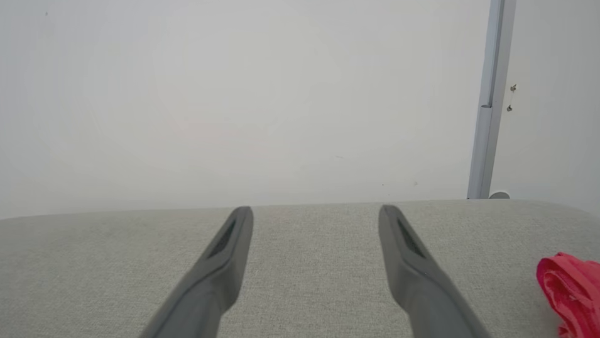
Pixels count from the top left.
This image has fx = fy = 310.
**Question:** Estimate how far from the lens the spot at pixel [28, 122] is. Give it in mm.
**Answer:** 640 millimetres

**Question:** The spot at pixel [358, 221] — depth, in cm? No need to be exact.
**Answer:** 41 centimetres

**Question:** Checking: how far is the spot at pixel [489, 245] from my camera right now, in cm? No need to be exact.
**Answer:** 33 centimetres

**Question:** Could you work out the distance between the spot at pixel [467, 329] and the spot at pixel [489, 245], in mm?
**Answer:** 323 millimetres

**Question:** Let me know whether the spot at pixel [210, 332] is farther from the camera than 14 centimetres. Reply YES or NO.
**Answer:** NO

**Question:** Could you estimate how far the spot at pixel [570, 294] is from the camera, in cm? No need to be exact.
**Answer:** 22 centimetres

